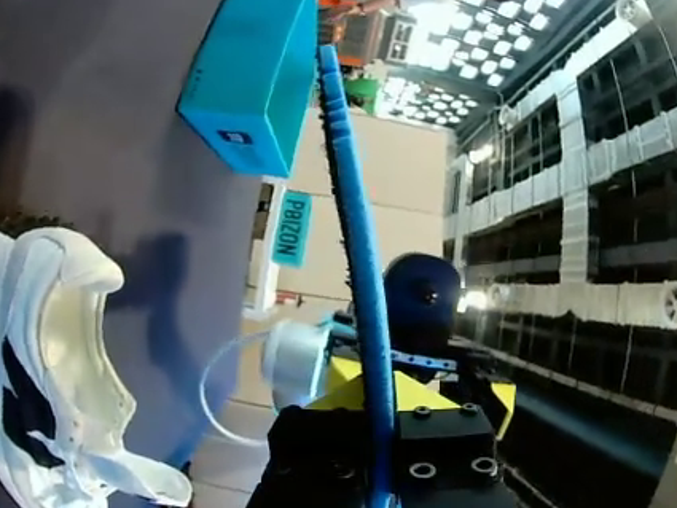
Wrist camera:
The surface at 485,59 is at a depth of 5.53 m.
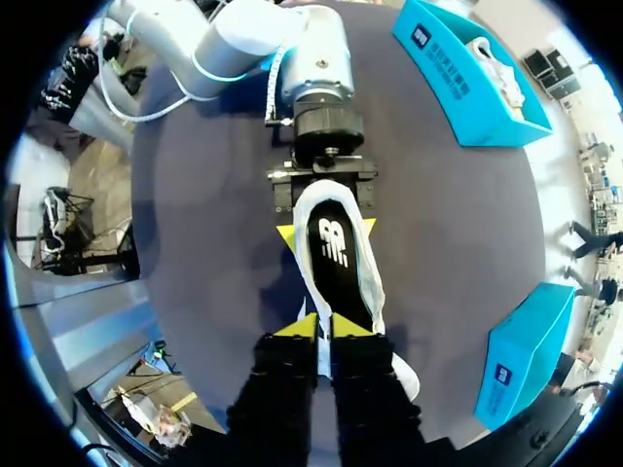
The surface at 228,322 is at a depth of 0.27 m.
